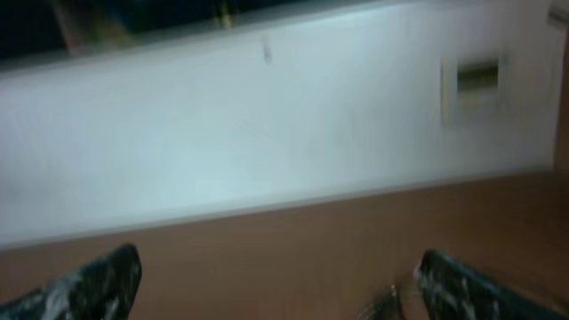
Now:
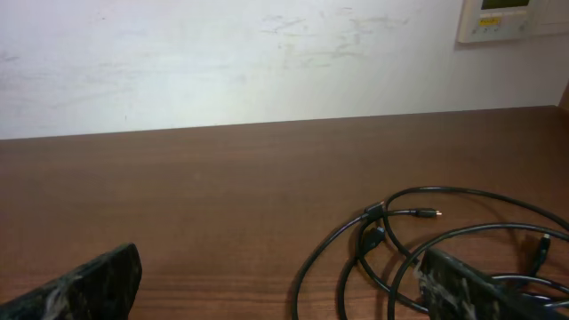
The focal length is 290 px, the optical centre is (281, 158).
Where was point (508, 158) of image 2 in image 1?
[509, 230]
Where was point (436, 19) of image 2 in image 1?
[420, 104]
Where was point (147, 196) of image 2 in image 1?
[170, 292]
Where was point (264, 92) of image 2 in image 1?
[273, 177]
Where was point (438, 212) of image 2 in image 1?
hidden
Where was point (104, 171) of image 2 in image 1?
hidden
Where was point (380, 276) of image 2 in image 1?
out of view
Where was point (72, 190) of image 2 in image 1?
hidden
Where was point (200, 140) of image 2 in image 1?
[217, 228]
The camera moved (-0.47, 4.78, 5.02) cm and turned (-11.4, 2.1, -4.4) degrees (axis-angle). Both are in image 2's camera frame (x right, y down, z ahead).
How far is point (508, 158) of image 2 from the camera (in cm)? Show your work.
Same point in image 1: (509, 230)
Lens distortion: small
With the camera's turn undone = (509, 230) rotated by (11.4, -2.1, 4.4) degrees = (481, 186)
Disparity in y = 186 - 158 = 28 px
Pixels from centre = 186 - 158 = 28 px
Depth = (focal length * move down - pixels from centre * move ahead) / disparity = (290 * 4.78 - 28 * 5.02) / 28 = (1386.2 - 140.56) / 28 = 1245.64 / 28 = 44.5 cm
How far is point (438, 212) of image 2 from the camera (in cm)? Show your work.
Same point in image 1: hidden, so can't triangulate
Estimated depth ≈ 33.6 cm
